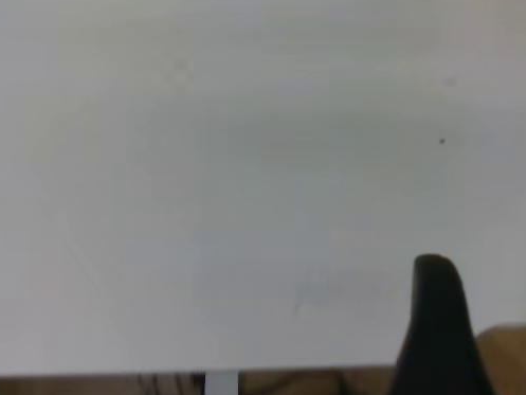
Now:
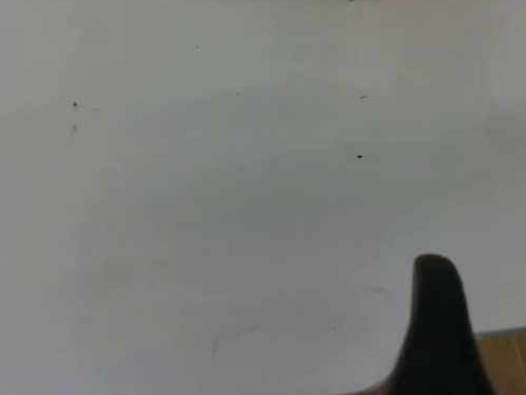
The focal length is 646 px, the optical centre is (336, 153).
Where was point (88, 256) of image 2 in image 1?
[185, 208]
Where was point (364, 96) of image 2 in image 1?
[453, 78]
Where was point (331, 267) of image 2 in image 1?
[407, 242]
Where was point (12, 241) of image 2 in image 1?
[118, 187]
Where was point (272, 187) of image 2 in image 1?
[357, 160]
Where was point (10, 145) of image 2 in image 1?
[119, 97]
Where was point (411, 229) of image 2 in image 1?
[487, 214]
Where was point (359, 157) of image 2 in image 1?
[443, 138]
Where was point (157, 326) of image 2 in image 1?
[243, 279]
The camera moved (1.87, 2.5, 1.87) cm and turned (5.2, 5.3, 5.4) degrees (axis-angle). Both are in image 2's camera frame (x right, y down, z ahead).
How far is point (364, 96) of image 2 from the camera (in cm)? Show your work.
Same point in image 1: (453, 78)
Lens distortion: small
With the camera's turn undone = (453, 78) rotated by (-5.2, -5.3, -5.4) degrees = (387, 130)
Parallax in y = 130 − 96 = 34 px
Pixels from centre = 130 − 153 = -23 px
Depth = (focal length × move down − pixels from centre × move ahead) ÷ parallax = (646 × 2.5 − (-23) × 1.87) ÷ 34 = (1615 − (-43.01)) ÷ 34 = 1658.01 ÷ 34 = 48.8 cm
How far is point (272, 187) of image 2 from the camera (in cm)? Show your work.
Same point in image 1: (357, 160)
Lens distortion: small
With the camera's turn undone = (357, 160) rotated by (-5.2, -5.3, -5.4) degrees = (301, 220)
Parallax in y = 220 − 187 = 33 px
Pixels from centre = 220 − 153 = 67 px
Depth = (focal length × move down − pixels from centre × move ahead) ÷ parallax = (646 × 2.5 − 67 × 1.87) ÷ 33 = (1615 − 125.29) ÷ 33 = 1489.71 ÷ 33 = 45.1 cm
